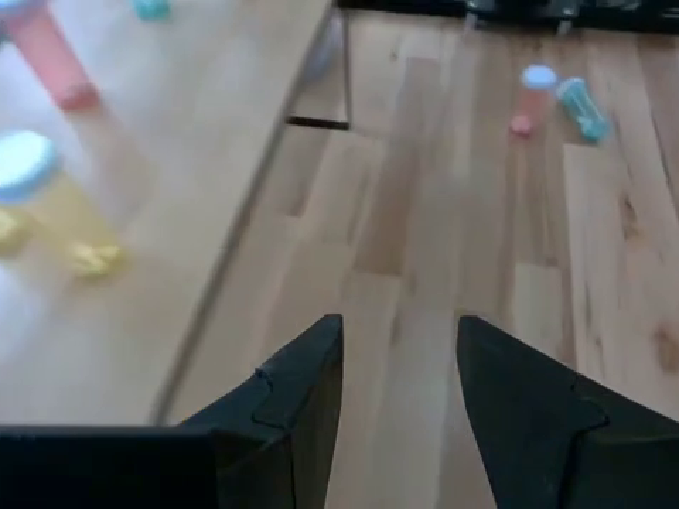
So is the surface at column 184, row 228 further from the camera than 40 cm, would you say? no
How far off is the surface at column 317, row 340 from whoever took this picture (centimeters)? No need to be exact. The surface at column 317, row 340 sits about 9 cm away.
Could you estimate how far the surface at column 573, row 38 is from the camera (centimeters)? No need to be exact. About 51 cm.
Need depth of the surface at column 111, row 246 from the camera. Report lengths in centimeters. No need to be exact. That's 20 cm.
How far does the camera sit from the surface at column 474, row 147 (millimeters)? About 429 mm from the camera.
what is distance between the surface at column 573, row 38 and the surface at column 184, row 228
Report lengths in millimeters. Around 517 mm.
